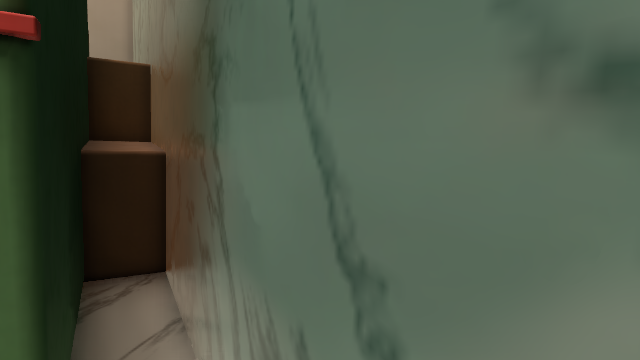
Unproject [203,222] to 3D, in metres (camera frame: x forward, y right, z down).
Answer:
(0.392, -0.121, 0.044)

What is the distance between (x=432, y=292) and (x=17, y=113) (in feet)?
0.873

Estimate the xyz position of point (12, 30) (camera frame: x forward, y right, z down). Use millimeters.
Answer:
(221, -180, -88)

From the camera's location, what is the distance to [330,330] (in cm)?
16.4

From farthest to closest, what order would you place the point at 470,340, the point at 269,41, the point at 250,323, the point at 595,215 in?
the point at 250,323
the point at 269,41
the point at 470,340
the point at 595,215

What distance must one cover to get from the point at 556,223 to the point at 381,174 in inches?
2.36

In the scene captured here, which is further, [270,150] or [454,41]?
[270,150]

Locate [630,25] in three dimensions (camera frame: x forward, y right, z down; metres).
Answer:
(0.068, 0.056, -0.028)

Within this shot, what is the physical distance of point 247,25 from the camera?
25.5 centimetres

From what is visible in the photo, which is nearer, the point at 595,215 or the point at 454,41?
the point at 595,215

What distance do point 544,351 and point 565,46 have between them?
6.5 cm

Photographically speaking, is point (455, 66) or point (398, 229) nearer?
point (455, 66)

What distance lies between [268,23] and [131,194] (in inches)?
20.40

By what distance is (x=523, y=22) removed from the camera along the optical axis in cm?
8.5

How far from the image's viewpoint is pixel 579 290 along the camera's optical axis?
0.249ft

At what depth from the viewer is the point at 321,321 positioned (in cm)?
17.1

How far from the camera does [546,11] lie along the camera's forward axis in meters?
0.081

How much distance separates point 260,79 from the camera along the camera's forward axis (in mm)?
235

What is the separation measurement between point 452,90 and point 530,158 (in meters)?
0.029

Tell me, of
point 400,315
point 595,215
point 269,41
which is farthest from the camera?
point 269,41

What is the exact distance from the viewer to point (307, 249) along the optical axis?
182 millimetres

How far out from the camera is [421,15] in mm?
113

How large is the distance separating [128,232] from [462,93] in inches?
26.10
